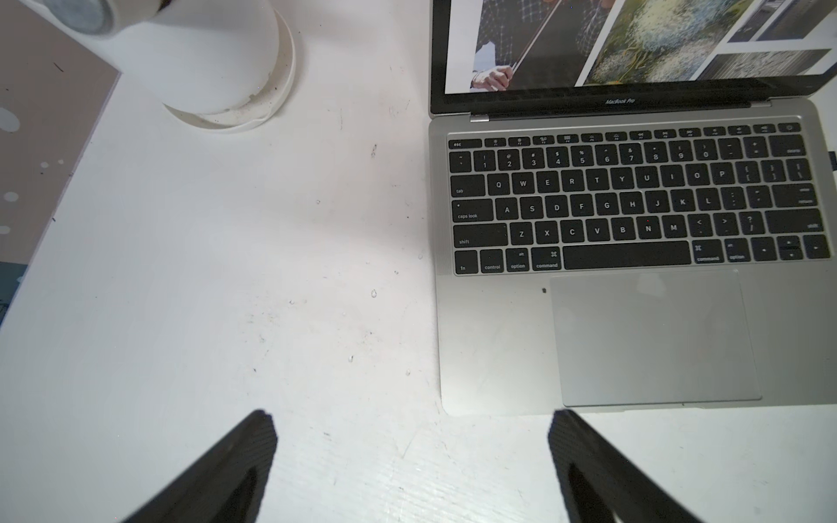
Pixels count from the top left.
Which way to the laptop from the tool tip, left or right?
(a) right
(b) left
Answer:
a
how far till the fingertips are even with the laptop
(a) 16 cm
(b) 9 cm
Answer:
a
How far up or down in the gripper frame must the TCP shift to be aligned with the laptop?
(a) down: 2 cm
(b) up: 2 cm
Answer:
b
